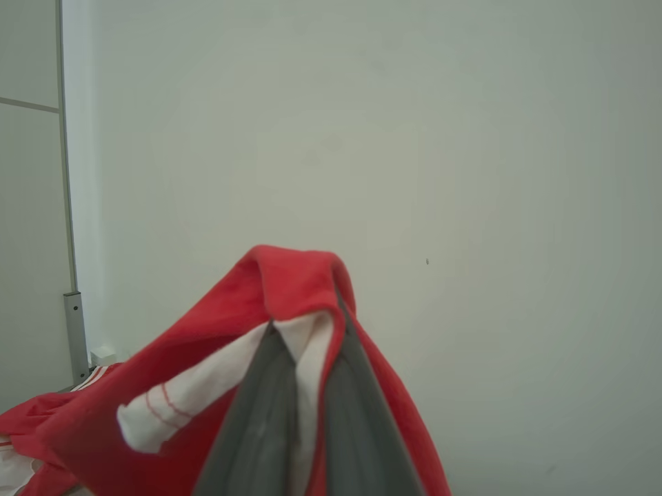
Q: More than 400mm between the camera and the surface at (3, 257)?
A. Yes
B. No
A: A
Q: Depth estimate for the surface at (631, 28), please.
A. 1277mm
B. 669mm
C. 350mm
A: C
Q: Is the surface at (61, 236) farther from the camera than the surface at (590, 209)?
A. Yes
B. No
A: A
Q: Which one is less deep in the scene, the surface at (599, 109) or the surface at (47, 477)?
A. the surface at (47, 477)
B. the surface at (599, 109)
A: A
